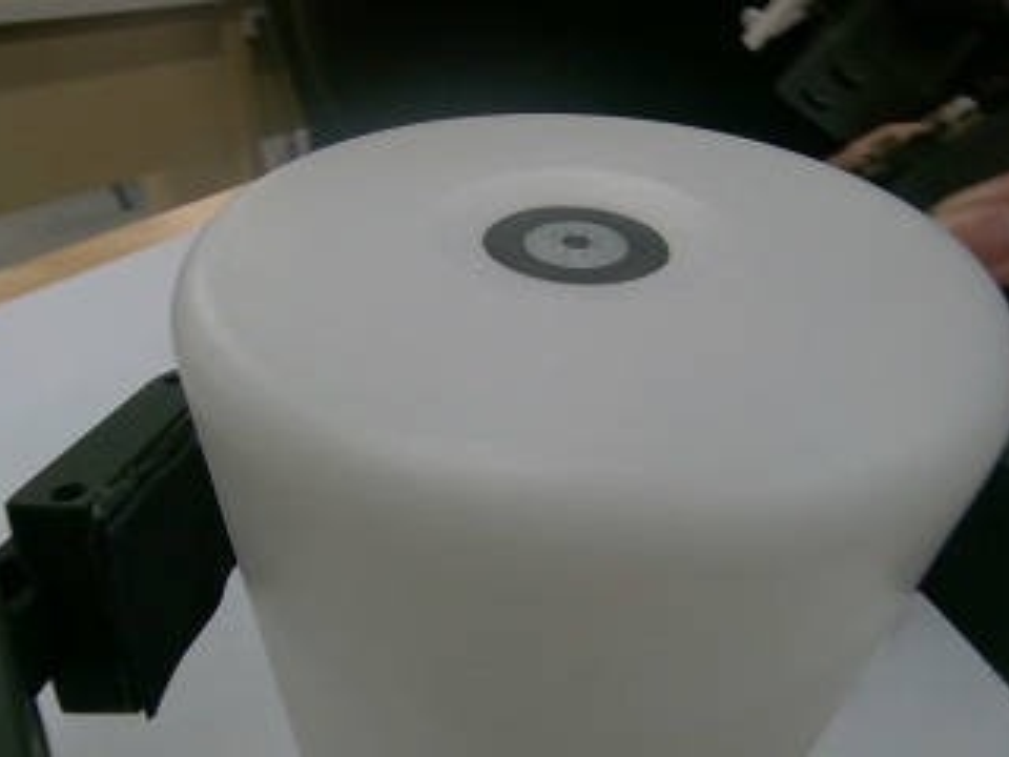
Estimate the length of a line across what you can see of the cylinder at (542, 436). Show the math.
True size: about 6.9 cm
Edge pixels: (200, 436), (1007, 436)
Size in the image = 1007 - 200 = 807 px
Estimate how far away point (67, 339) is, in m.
0.314
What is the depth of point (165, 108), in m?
1.667
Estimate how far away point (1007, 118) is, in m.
0.141
